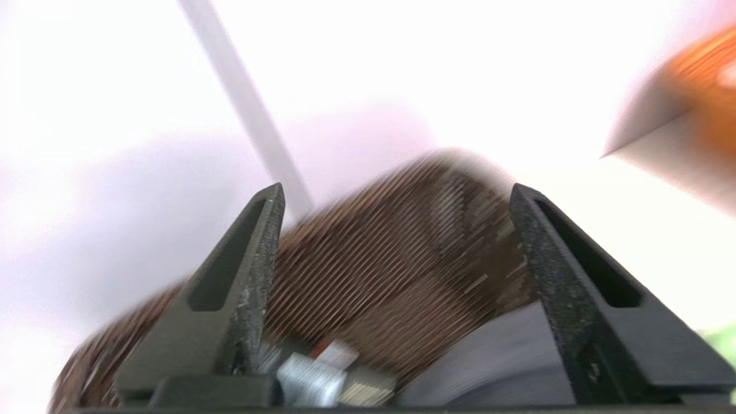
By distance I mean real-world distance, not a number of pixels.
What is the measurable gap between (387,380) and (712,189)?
33.2 centimetres

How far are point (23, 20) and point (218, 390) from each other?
0.579 ft

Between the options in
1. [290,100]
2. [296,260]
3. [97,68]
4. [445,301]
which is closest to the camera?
[97,68]

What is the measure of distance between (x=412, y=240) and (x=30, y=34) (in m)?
0.251

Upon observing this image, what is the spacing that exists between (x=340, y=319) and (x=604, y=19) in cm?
31.2

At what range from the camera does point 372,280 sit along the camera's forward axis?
302 mm

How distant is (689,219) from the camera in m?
0.311

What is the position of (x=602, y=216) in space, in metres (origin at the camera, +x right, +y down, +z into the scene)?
(0.217, 0.011, 0.335)

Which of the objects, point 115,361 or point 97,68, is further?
point 115,361

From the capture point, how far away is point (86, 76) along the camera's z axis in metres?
0.167

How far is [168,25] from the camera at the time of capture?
0.554 ft

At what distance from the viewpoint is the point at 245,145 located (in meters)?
0.218

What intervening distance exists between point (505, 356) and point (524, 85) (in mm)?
204

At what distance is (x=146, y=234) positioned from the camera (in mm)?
222

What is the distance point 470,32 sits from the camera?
0.238m

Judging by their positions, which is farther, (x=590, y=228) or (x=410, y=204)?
(x=590, y=228)

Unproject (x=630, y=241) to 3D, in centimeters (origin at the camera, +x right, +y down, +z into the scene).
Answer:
(22.5, 3.2, 31.1)

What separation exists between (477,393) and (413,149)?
16.4 centimetres

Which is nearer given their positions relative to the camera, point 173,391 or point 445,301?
point 173,391

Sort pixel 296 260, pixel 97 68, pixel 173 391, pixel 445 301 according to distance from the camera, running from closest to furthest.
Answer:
pixel 173 391 → pixel 97 68 → pixel 296 260 → pixel 445 301

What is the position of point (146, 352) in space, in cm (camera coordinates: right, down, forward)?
(-4.2, 2.8, 7.0)

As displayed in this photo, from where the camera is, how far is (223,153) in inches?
8.44

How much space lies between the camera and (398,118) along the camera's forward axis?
0.829 ft
